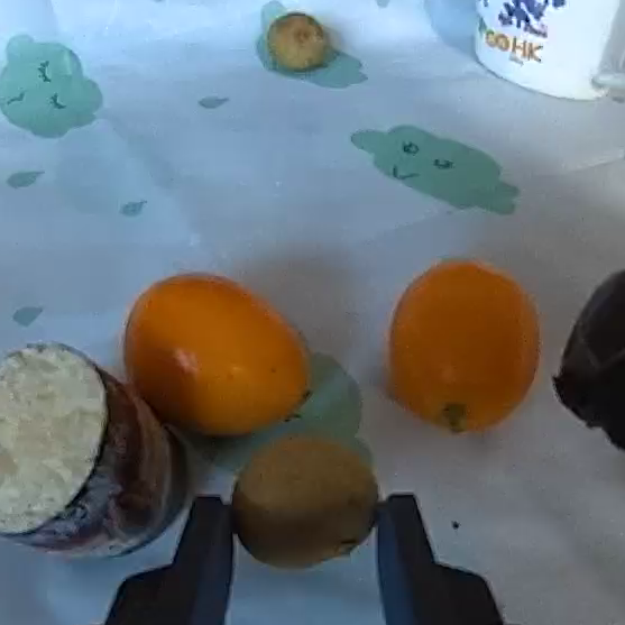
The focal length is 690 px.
When the small orange at column 463, row 348 is dragged toward the photo's centre, which side of it trails, right or left?
Right
Would the small orange at column 463, row 348 be in the half of this photo touching the neighbouring image if the neighbour went on the left?
No
